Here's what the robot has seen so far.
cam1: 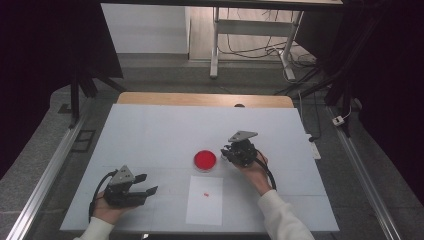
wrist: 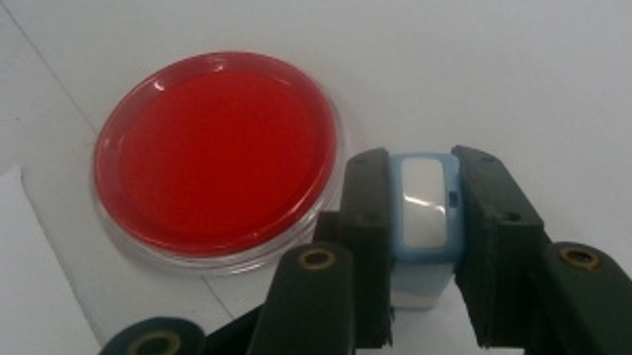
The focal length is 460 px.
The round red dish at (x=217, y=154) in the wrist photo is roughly 76 mm across.
